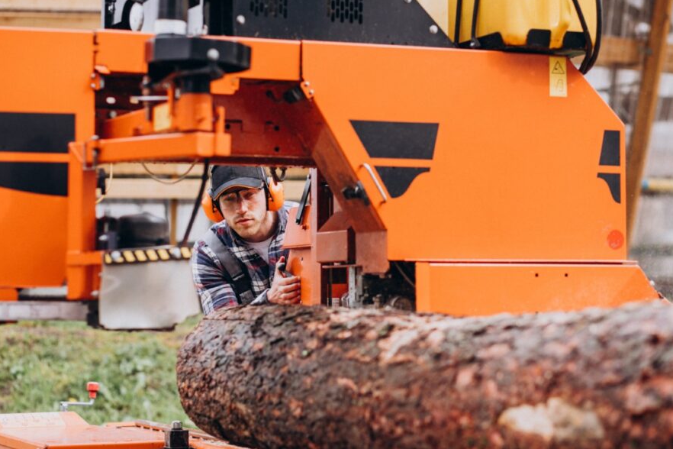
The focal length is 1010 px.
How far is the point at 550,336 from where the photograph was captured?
2355 mm

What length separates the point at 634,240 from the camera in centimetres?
848

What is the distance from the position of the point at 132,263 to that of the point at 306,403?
69cm

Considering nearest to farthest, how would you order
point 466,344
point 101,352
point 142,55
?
point 466,344, point 142,55, point 101,352

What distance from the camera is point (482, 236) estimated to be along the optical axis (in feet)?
10.9

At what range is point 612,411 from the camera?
6.94ft

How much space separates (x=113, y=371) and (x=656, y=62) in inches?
192

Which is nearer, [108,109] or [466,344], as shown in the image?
[466,344]

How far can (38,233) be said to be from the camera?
3129 mm

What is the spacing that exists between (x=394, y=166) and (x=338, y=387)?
30.7 inches

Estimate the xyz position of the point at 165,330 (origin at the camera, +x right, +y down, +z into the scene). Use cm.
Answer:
(-54, 34, 323)

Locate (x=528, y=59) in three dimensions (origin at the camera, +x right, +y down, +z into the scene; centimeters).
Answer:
(64, -55, 340)

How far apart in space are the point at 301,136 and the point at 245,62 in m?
0.61

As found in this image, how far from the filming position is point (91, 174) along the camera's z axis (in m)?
3.11

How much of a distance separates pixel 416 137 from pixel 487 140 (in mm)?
248

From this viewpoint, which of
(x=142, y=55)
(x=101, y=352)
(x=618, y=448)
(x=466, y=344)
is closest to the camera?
(x=618, y=448)

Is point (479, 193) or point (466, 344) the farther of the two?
point (479, 193)

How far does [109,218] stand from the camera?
3.22 m

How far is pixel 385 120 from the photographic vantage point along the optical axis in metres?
3.27

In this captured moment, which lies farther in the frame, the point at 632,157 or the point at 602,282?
the point at 632,157

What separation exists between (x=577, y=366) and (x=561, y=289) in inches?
45.2

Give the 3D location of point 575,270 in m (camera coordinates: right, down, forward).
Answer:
(0.79, 0.15, 3.36)

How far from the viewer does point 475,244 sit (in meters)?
3.32
